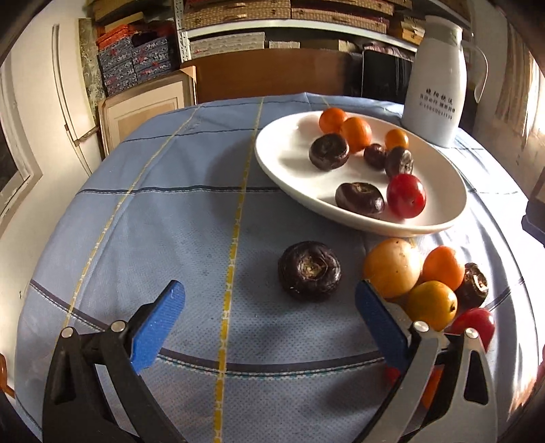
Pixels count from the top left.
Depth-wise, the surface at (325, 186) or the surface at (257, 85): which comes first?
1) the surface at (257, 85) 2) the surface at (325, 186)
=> 2
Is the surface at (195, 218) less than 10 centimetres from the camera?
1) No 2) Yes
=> 1
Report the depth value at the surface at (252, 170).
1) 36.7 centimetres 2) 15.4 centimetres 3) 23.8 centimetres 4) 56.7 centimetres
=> 3
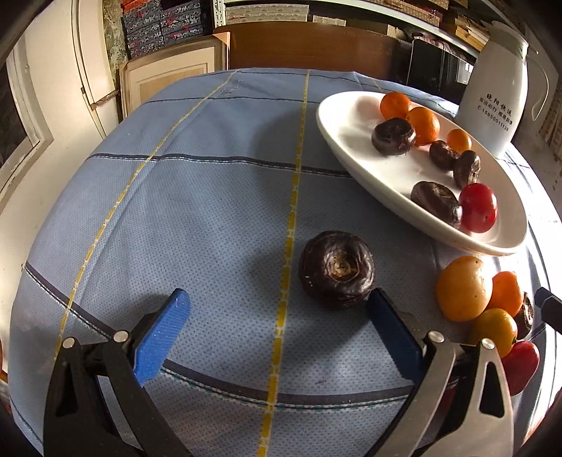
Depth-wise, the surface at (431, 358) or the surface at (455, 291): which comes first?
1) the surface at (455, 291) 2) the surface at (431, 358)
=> 2
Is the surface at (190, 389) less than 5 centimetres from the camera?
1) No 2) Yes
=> 1
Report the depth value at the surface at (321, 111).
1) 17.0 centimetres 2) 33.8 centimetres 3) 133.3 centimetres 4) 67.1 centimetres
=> 1
